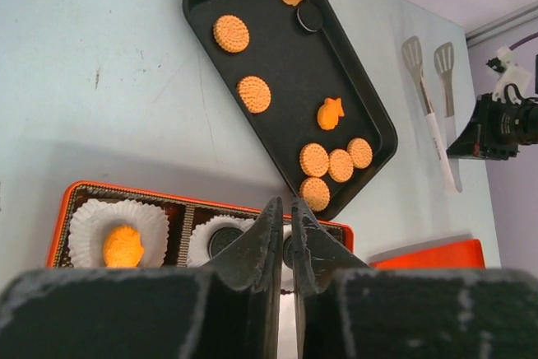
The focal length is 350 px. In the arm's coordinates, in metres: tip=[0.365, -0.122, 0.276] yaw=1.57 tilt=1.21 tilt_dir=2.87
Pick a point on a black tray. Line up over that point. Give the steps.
Black tray: at (307, 64)
Going straight down, the gripper lands at: (147, 230)
Offset right in the picture ≈ 0.211 m
Offset up in the picture ≈ 0.251 m
Picture right, in the arm's axes = (cos(yaw), sin(yaw)) = (cos(1.57), sin(1.57)) = (0.001, 1.000)
Picture up, in the arm's axes = (-sin(yaw), cos(yaw)) = (-1.000, 0.001)
Move = offset right · picture right + offset up · picture up = 0.211 · (0.001, 1.000) + 0.251 · (-1.000, 0.001) = (-0.251, 0.211) m
New position = tip + move = (0.365, -0.122) + (-0.251, 0.211) = (0.114, 0.089) m
Length of the move = √((-0.251)² + 0.211²) = 0.328 m
Lined up already (within 0.02 m)? 0.328 ≥ 0.02, so no
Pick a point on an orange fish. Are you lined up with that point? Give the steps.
Orange fish: at (331, 111)
Going straight down, the gripper lands at: (147, 230)
Offset right in the picture ≈ 0.244 m
Offset up in the picture ≈ 0.179 m
Picture right, in the arm's axes = (cos(yaw), sin(yaw)) = (cos(1.57), sin(1.57)) = (0.001, 1.000)
Picture up, in the arm's axes = (-sin(yaw), cos(yaw)) = (-1.000, 0.001)
Move = offset right · picture right + offset up · picture up = 0.244 · (0.001, 1.000) + 0.179 · (-1.000, 0.001) = (-0.179, 0.244) m
New position = tip + move = (0.365, -0.122) + (-0.179, 0.244) = (0.186, 0.122) m
Length of the move = √((-0.179)² + 0.244²) = 0.303 m
Lined up (within 0.02 m)? 0.303 ≥ 0.02, so no
